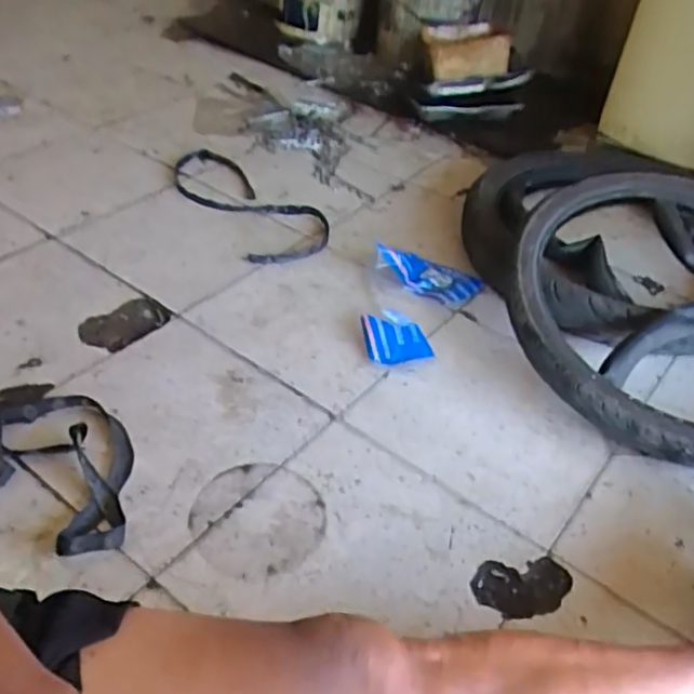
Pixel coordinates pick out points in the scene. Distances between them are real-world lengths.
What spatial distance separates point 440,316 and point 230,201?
0.459 metres

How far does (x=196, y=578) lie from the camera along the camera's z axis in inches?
26.83

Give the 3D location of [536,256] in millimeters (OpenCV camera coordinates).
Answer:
(279, -133, 1009)

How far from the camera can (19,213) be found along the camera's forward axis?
113.9 centimetres

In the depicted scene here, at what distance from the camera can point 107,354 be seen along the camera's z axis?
3.034 feet

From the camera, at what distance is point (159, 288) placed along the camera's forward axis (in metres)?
1.045

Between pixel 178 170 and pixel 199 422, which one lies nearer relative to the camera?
pixel 199 422

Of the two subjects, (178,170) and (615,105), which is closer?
(178,170)

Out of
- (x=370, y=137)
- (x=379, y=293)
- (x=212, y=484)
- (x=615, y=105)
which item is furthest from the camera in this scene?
(x=615, y=105)

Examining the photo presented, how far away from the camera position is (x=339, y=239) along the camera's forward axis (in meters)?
1.154

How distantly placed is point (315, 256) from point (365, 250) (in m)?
0.086

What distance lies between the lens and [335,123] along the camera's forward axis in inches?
60.75

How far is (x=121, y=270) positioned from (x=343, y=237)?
0.361 metres

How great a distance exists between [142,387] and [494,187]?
29.38 inches

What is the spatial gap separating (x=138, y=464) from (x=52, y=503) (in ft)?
0.324

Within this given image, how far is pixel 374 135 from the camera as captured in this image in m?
1.514

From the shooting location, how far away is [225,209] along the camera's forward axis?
4.059ft

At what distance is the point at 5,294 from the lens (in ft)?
3.315

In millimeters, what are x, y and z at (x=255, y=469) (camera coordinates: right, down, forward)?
(-108, 145, 809)

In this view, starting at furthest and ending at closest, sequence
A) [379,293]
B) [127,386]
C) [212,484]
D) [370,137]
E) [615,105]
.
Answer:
[615,105] → [370,137] → [379,293] → [127,386] → [212,484]

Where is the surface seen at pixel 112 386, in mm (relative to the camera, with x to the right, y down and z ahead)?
(-299, 50, 876)

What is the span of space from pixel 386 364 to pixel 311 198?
487 millimetres

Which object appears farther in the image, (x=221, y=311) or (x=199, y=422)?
(x=221, y=311)
